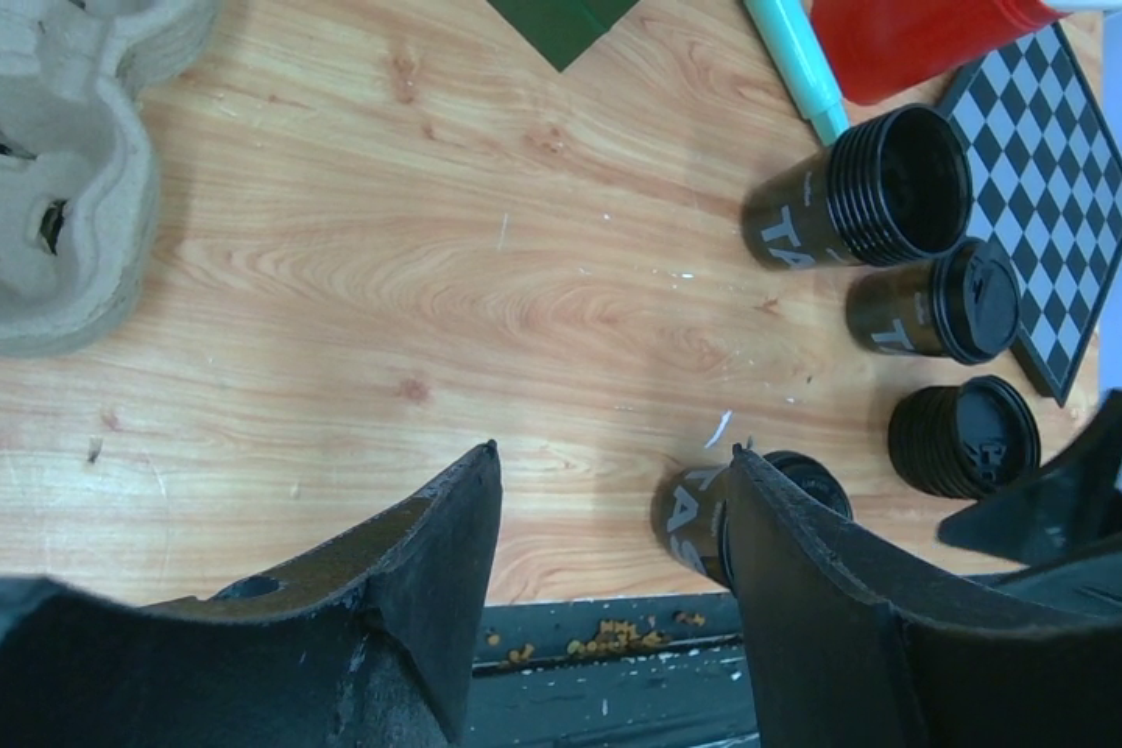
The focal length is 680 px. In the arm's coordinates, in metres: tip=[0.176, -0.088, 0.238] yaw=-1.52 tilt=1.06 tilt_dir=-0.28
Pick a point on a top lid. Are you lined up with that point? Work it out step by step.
Top lid: pixel (977, 289)
Where the gripper would land if it went straight down: (387, 441)
Gap right in the picture ≈ 0.364 m
Gap up in the picture ≈ 0.109 m
Picture right, in the arm's axes = (cos(yaw), sin(yaw)) = (cos(-1.52), sin(-1.52)) = (0.051, -0.999)
Picture up, in the arm's axes = (-sin(yaw), cos(yaw)) = (0.999, 0.051)
Move = gap right × picture right + gap up × picture up = 0.364 × (0.051, -0.999) + 0.109 × (0.999, 0.051) = (0.127, -0.358) m
New position = tip + move = (0.176, -0.088) + (0.127, -0.358) = (0.303, -0.446) m
Length of the move = √(0.127² + (-0.358)²) = 0.380 m
Lined up (within 0.02 m)? 0.380 ≥ 0.02, so no
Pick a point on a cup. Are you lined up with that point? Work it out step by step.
Cup: pixel (871, 203)
Where the gripper would land if it went straight down: (387, 441)
Gap right in the picture ≈ 0.227 m
Gap up in the picture ≈ 0.136 m
Picture right, in the arm's axes = (cos(yaw), sin(yaw)) = (cos(-1.52), sin(-1.52)) = (0.051, -0.999)
Picture up, in the arm's axes = (-sin(yaw), cos(yaw)) = (0.999, 0.051)
Move = gap right × picture right + gap up × picture up = 0.227 × (0.051, -0.999) + 0.136 × (0.999, 0.051) = (0.147, -0.220) m
New position = tip + move = (0.176, -0.088) + (0.147, -0.220) = (0.323, -0.308) m
Length of the move = √(0.147² + (-0.220)²) = 0.265 m
Lined up (within 0.02 m)? 0.265 ≥ 0.02, so no
